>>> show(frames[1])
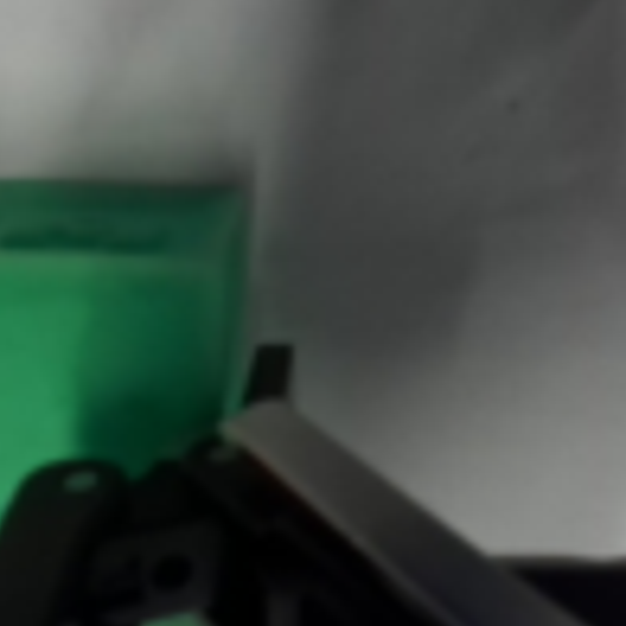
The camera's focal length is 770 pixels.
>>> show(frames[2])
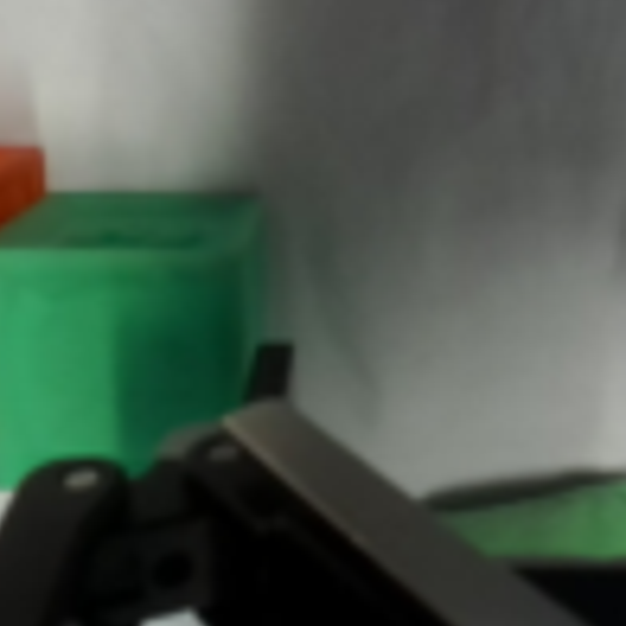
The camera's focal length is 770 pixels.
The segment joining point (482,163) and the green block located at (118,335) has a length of 100 mm.
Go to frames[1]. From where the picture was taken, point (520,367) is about 185 mm away.
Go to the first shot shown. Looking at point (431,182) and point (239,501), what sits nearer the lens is point (239,501).
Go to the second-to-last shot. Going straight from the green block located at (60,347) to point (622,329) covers 128 mm.
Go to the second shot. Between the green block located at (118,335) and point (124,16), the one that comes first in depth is the green block located at (118,335).
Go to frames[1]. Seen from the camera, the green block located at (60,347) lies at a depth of 120 mm.
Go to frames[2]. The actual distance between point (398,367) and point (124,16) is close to 114 mm.
